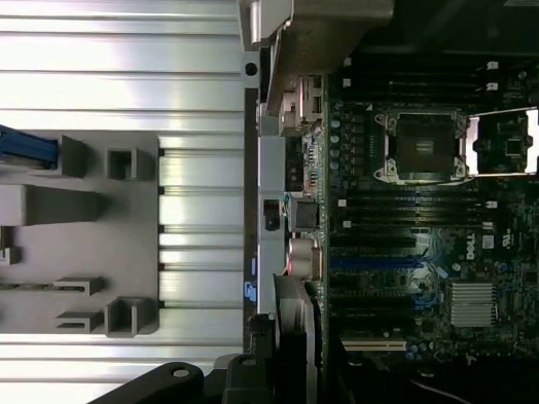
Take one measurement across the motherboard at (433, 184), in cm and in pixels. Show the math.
True span ≈ 30.1 cm
Edges: (432, 64), (435, 361)
Apparent span = √((435 - 432)² + (361 - 64)²) = 297 px
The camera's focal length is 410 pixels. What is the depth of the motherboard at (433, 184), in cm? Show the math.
Depth = focal length · true span / apparent span = 410 · 30.1 / 297 = 41.6 cm
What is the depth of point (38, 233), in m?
0.41
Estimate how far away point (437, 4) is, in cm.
29.4
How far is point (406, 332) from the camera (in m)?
0.41
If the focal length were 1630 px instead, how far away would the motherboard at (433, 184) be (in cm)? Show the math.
Depth = focal length · true span / apparent span = 1630 · 30.1 / 297 = 165.2 cm
